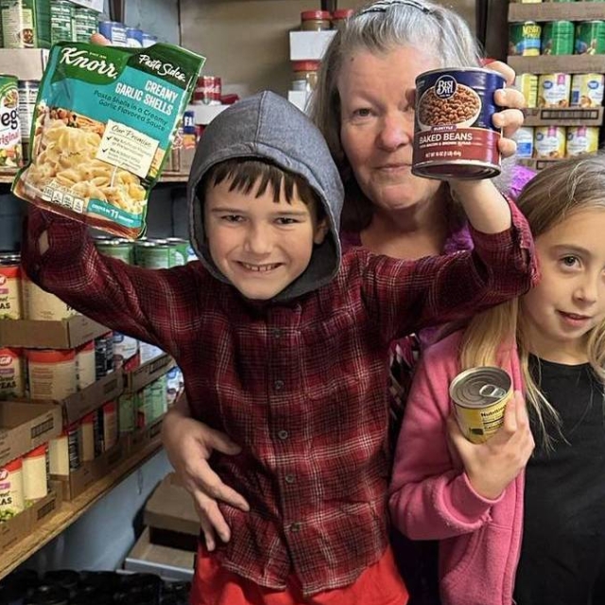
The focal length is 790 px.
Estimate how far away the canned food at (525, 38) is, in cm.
279.7
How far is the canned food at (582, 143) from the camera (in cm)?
283.4
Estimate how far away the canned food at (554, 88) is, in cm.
278.3
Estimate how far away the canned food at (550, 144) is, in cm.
282.6
